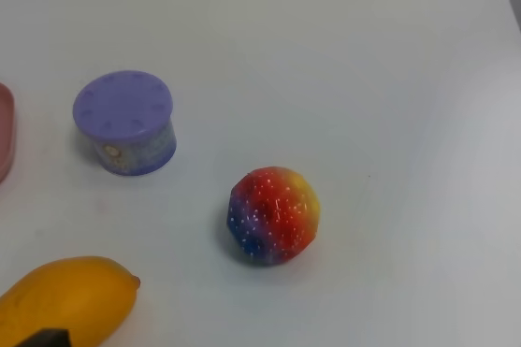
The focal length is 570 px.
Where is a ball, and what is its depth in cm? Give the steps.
Position in the image: (274, 205)
Edge pixels: (248, 175), (299, 253)
Apparent span = √((299 − 248)² + (253 − 175)²) = 93 px
Actual span ≈ 6.5 cm
Depth = focal length × actual span / apparent span = 570 × 6.5 / 93 = 39.8 cm
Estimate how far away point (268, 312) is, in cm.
39.8
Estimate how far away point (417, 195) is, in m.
0.462
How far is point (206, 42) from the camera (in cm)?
58.8
